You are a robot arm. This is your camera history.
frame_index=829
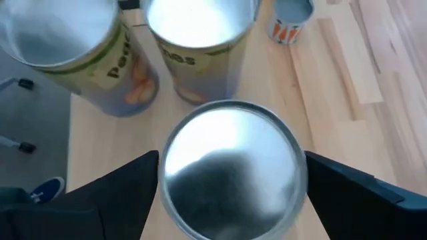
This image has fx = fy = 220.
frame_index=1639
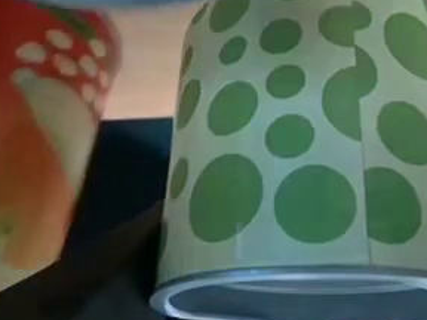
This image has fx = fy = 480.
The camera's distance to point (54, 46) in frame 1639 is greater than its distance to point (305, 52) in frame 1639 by 5.3 centimeters.
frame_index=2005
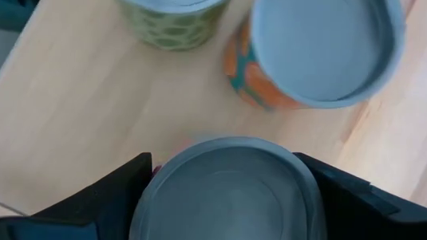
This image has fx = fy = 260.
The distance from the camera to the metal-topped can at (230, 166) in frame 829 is 9.6 centimeters.
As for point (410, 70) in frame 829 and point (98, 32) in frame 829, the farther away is point (410, 70) in frame 829.
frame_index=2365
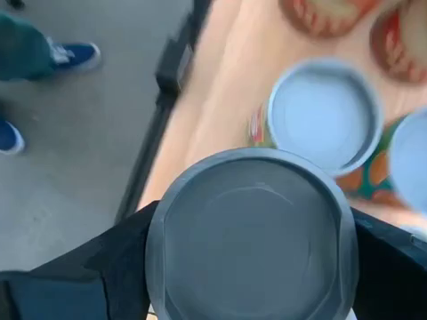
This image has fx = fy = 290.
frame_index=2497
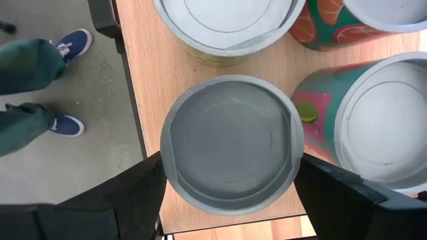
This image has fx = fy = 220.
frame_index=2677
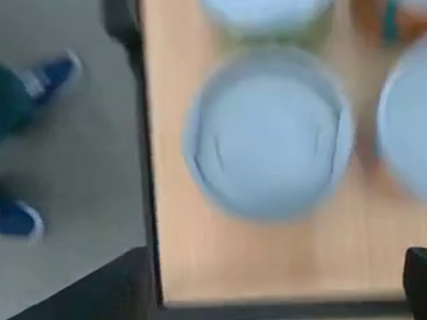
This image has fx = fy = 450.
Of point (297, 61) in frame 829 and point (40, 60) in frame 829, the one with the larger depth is point (297, 61) in frame 829.
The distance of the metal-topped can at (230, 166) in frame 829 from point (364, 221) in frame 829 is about 5.1 centimeters.
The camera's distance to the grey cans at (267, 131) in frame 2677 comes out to 17.6 centimeters.
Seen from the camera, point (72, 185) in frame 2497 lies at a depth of 109.6 centimeters.
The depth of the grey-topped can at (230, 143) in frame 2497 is 10.1 centimeters.
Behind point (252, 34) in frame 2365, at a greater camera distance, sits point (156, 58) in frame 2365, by 88.8 centimeters.
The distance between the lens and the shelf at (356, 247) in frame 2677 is 21.2 centimeters.
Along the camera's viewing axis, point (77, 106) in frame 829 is 21.4 centimeters out.
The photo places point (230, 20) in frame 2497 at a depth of 9.2 centimeters.
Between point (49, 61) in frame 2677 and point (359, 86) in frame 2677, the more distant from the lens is point (49, 61) in frame 2677.
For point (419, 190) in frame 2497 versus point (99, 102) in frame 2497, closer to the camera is point (419, 190) in frame 2497.
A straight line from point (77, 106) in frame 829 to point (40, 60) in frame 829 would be 10.3 centimeters long.
